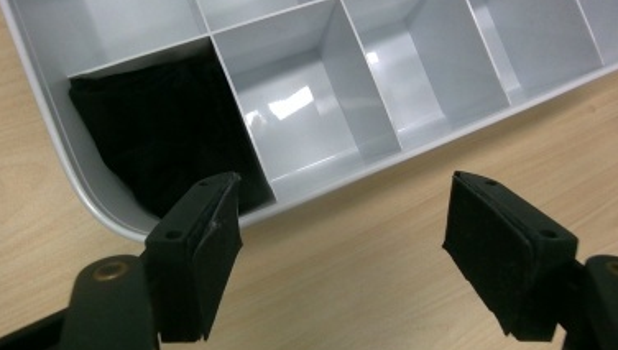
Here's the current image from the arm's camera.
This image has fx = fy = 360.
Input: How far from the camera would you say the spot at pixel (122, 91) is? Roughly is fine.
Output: 6 in.
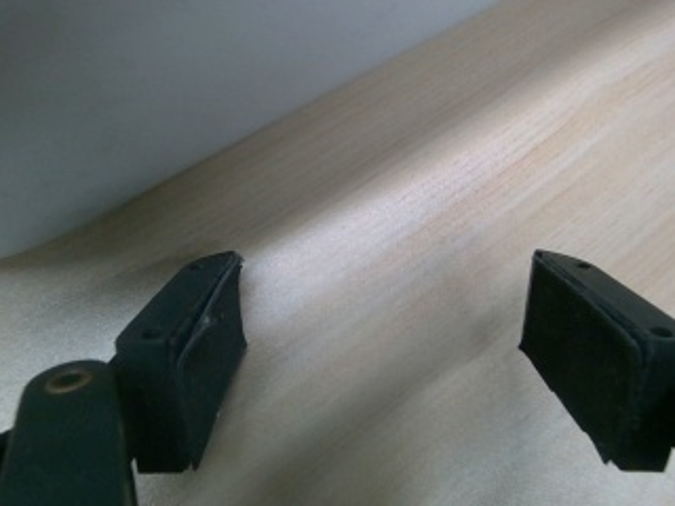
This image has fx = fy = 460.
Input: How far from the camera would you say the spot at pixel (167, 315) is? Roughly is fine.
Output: 3 in.
